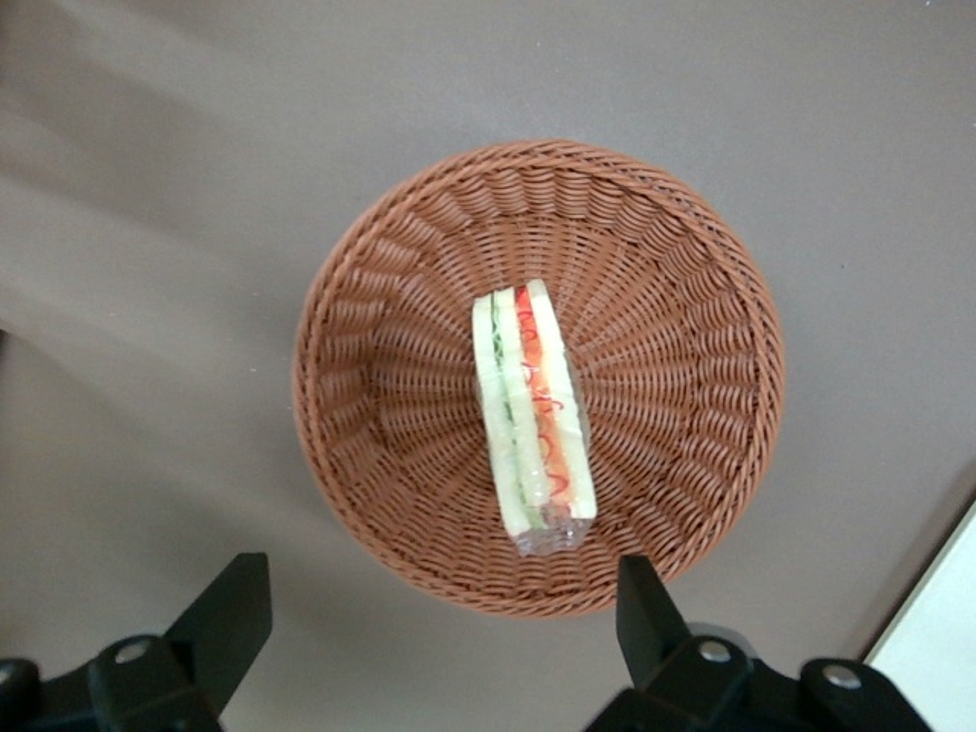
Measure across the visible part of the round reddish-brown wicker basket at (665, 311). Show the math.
Actual span ≈ 28.9 cm
Edge pixels: (318, 477), (759, 277)
Apparent span = √((759 − 318)² + (477 − 277)²) = 484 px
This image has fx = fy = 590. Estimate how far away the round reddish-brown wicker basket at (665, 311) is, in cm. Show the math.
Depth = focal length × actual span ÷ apparent span = 590 × 28.9 ÷ 484 = 35.2 cm
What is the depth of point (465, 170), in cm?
32.8
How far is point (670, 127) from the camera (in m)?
0.373
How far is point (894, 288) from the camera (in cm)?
38.7
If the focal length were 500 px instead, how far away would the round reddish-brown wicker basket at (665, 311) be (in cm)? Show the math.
Depth = focal length × actual span ÷ apparent span = 500 × 28.9 ÷ 484 = 29.9 cm
